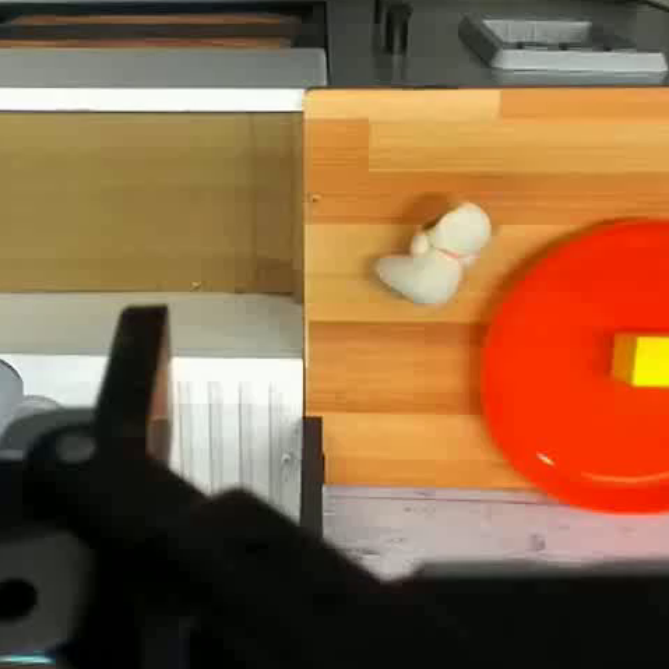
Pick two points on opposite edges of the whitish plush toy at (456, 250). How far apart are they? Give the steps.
True size ≈ 6.3 cm
Endpoints: (396, 291), (491, 227)
Size in the image = √((491 - 396)² + (291 - 227)²) = 115 px
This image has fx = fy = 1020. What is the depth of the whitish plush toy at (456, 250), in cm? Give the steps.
Distance = focal length × true size / size in the image = 1020 × 6.3 / 115 = 55.9 cm
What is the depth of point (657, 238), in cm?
57.3
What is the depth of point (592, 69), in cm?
64.9
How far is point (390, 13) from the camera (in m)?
0.787
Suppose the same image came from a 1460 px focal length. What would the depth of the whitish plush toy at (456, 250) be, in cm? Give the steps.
Distance = focal length × true size / size in the image = 1460 × 6.3 / 115 = 80.0 cm
